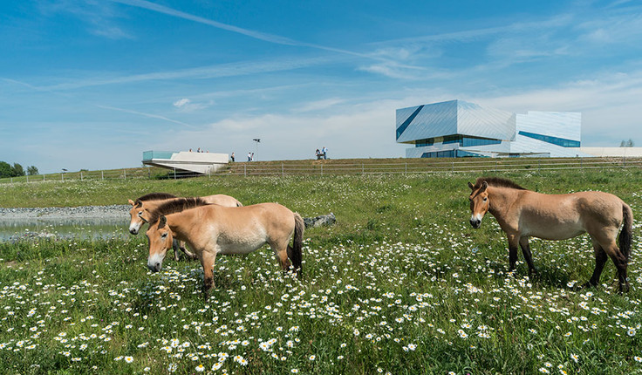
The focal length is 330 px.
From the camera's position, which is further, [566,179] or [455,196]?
[566,179]

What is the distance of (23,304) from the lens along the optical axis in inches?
245

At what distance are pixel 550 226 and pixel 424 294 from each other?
391cm

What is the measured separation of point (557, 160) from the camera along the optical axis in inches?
1822

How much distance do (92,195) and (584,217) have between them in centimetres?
3770

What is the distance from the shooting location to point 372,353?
4.02 meters

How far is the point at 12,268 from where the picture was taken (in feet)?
30.0

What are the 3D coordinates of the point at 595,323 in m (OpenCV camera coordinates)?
(3.69, 1.83, 4.50)

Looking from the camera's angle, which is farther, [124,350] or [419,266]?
[419,266]

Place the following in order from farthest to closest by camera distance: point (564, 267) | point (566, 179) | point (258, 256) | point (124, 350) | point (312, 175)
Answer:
point (312, 175) → point (566, 179) → point (258, 256) → point (564, 267) → point (124, 350)

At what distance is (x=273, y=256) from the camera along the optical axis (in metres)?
9.20

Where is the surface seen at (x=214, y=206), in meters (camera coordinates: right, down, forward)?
(-2.32, 0.41, 7.25)

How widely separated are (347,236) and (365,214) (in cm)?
556

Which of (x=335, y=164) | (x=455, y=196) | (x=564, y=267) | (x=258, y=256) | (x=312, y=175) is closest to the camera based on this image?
(x=564, y=267)

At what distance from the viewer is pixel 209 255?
21.7 feet

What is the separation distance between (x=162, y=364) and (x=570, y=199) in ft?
26.7

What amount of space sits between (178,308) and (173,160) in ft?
158

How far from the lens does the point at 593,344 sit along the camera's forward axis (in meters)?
3.85

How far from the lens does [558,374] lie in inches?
131

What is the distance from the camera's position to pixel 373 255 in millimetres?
9031

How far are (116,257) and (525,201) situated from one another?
11025 millimetres

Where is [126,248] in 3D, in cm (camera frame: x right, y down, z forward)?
(-632, 199, 1083)

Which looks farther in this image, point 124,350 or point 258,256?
point 258,256
